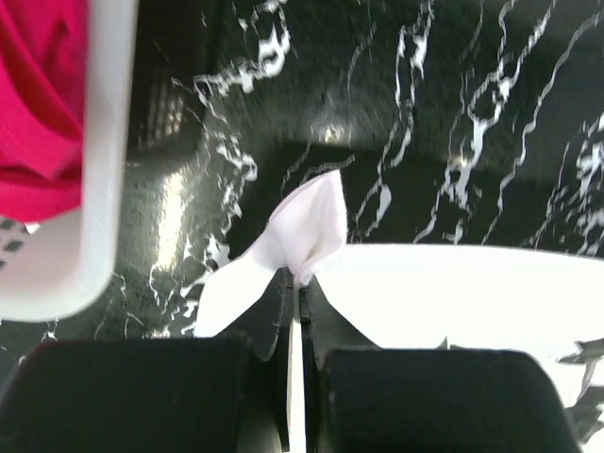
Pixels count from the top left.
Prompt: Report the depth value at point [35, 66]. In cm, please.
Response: Around 10.5 cm.

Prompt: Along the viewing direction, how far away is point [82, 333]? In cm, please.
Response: Around 29.1 cm.

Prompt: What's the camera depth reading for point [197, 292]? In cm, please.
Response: Around 28.5 cm.

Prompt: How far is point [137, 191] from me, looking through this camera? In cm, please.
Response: Around 24.7 cm.

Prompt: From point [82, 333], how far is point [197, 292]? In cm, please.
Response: Around 10.1 cm.

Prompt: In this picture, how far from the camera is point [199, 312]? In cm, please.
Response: Around 29.3 cm.

